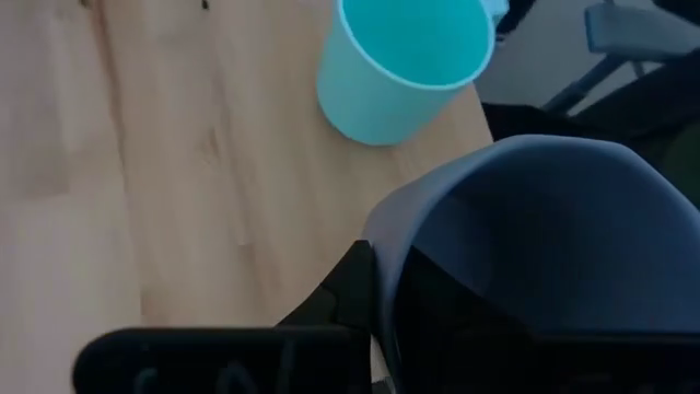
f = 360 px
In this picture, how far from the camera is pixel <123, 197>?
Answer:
13.5 in
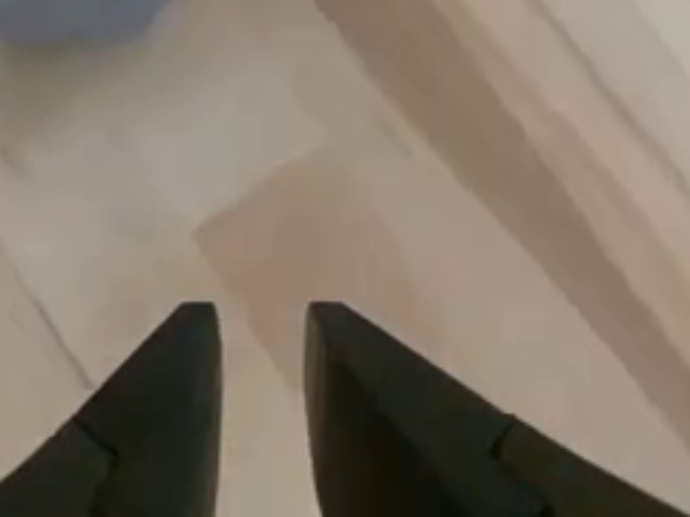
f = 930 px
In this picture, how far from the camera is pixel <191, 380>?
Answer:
3.3 in
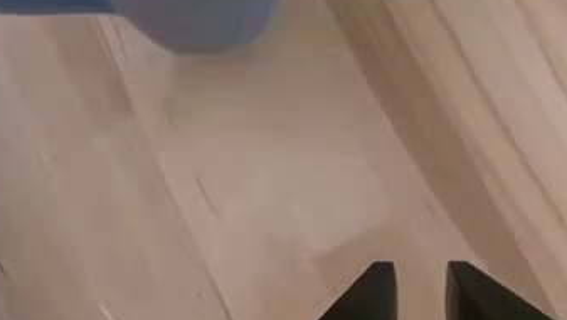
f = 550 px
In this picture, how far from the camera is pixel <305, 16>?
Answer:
11.3 in
